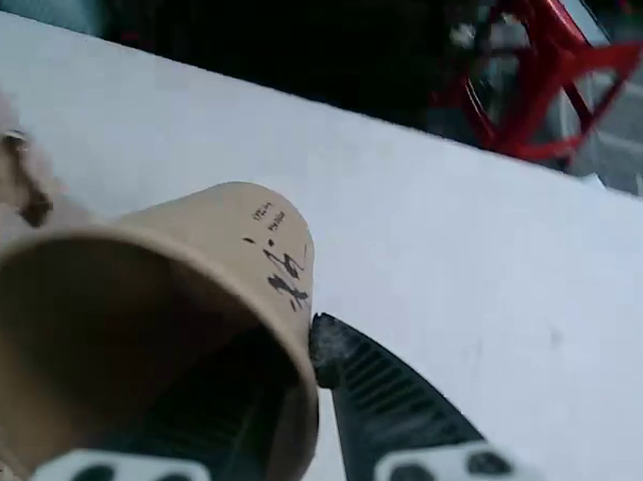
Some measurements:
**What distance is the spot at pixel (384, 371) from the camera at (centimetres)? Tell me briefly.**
Approximately 10.7 centimetres.

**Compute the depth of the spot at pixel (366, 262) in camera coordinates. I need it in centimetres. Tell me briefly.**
Roughly 39.1 centimetres from the viewpoint.

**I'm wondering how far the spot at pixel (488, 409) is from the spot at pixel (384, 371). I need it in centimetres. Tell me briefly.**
It's about 29.1 centimetres.

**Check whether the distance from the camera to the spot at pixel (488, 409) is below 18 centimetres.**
No

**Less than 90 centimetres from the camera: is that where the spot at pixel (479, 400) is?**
Yes

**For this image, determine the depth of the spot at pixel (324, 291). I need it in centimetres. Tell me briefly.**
The camera is 37.9 centimetres from the spot at pixel (324, 291).

